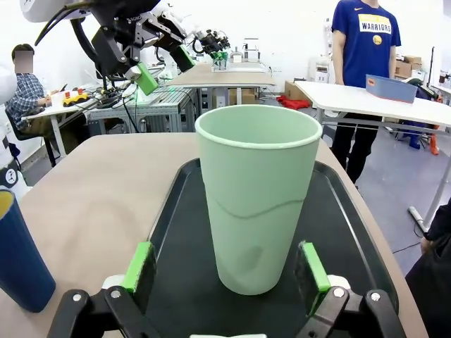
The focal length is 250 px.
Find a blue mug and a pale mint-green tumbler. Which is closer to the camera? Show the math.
Blue mug: at (27, 281), depth ~ 17.5 cm
Pale mint-green tumbler: at (257, 149), depth ~ 13.7 cm
Depths: 13.7 < 17.5
Closer: pale mint-green tumbler
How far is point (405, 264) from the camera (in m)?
1.213
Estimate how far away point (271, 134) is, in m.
0.212
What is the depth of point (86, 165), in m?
0.480
